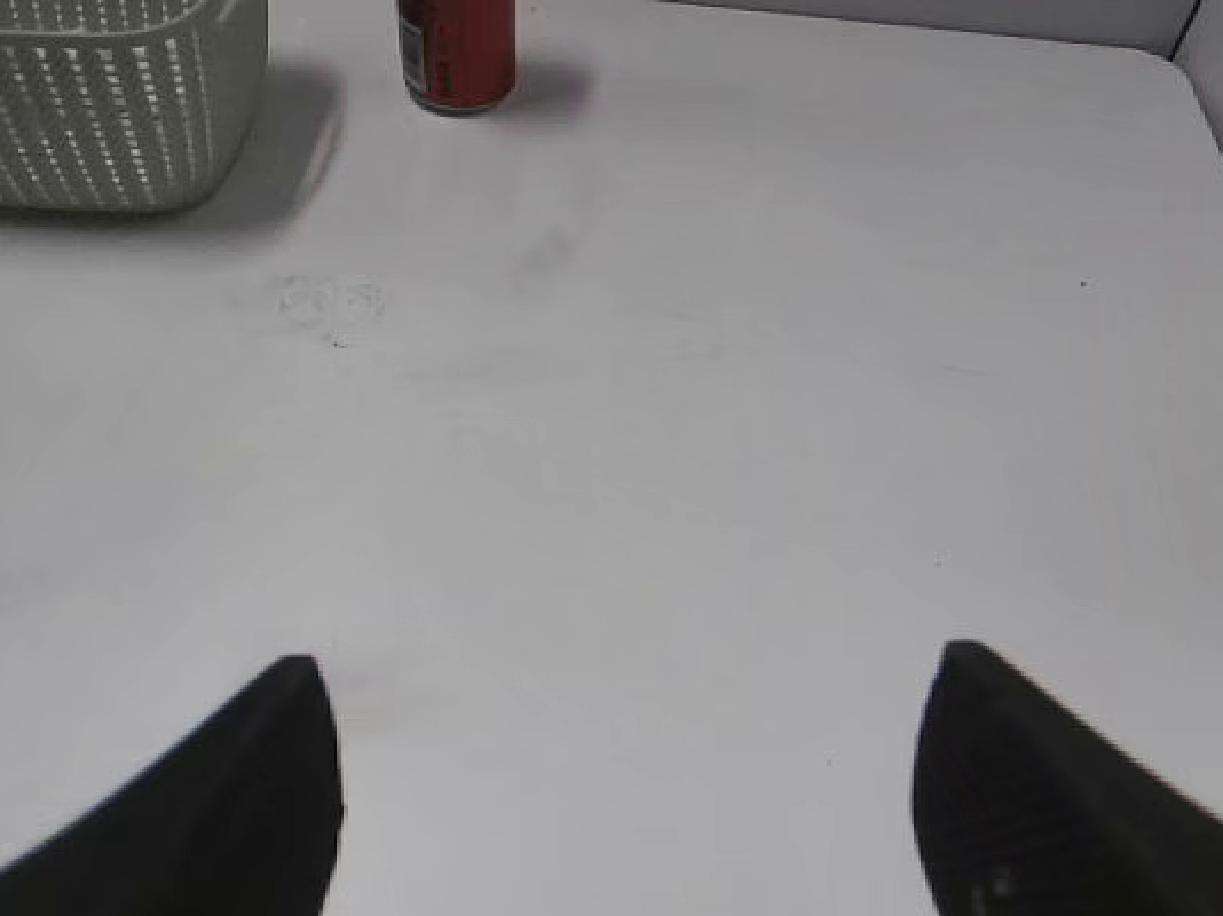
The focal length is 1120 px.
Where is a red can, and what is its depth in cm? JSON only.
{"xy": [454, 40], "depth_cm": 51.5}
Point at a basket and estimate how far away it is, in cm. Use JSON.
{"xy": [49, 104], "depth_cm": 42.1}
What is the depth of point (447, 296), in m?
0.47
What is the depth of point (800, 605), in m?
0.38
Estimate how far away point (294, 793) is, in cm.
10.4
